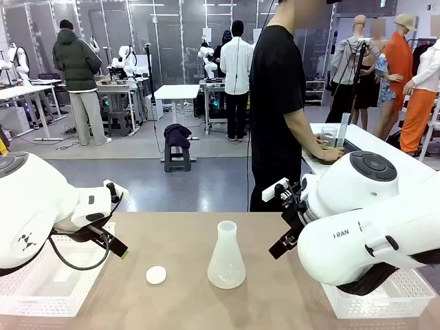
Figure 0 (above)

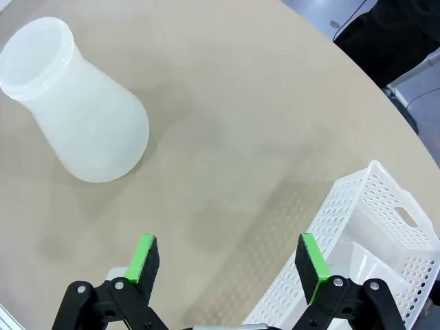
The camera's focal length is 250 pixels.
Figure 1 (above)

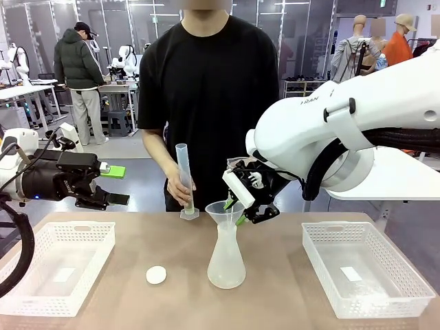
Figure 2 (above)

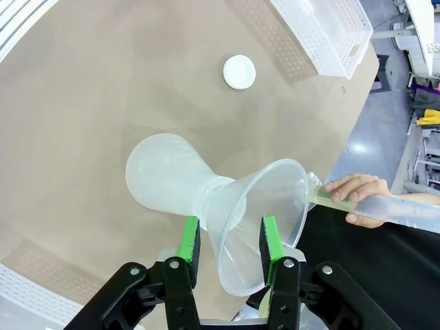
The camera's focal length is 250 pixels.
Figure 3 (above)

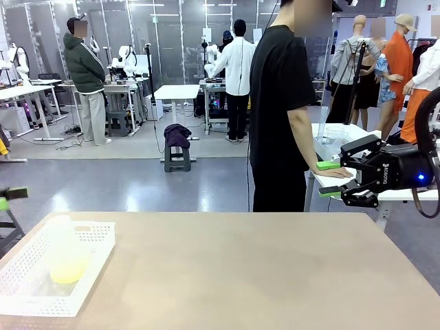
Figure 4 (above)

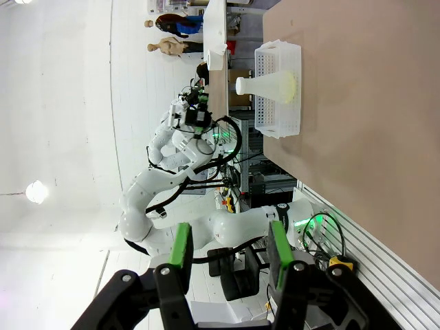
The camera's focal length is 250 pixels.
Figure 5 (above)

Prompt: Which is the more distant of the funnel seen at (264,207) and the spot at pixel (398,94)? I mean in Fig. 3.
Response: In terms of distance to the camera, between the funnel seen at (264,207) and the spot at pixel (398,94) the larger belongs to the spot at pixel (398,94).

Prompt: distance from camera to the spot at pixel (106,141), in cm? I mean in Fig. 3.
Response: The spot at pixel (106,141) sits 29.3 cm from the camera.

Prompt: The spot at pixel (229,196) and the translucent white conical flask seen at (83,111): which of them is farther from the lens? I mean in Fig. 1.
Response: Of the spot at pixel (229,196) and the translucent white conical flask seen at (83,111), the one farther from the camera is the spot at pixel (229,196).

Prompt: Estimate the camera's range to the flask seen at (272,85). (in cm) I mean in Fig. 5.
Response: Relative to the camera, the flask seen at (272,85) sits at a depth of 67.4 cm.

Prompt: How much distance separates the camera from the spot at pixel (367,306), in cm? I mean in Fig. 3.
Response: The camera sees the spot at pixel (367,306) at a depth of 7.2 cm.

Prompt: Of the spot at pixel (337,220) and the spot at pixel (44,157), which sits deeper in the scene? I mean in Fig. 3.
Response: Ranking the spot at pixel (337,220) and the spot at pixel (44,157) by depth, the farther comes out as the spot at pixel (337,220).

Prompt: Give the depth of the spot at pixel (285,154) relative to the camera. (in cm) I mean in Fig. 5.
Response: The distance between the camera and the spot at pixel (285,154) comes out to 82.5 cm.

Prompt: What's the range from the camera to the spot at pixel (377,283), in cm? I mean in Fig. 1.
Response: From the lens, the spot at pixel (377,283) is about 8.1 cm away.

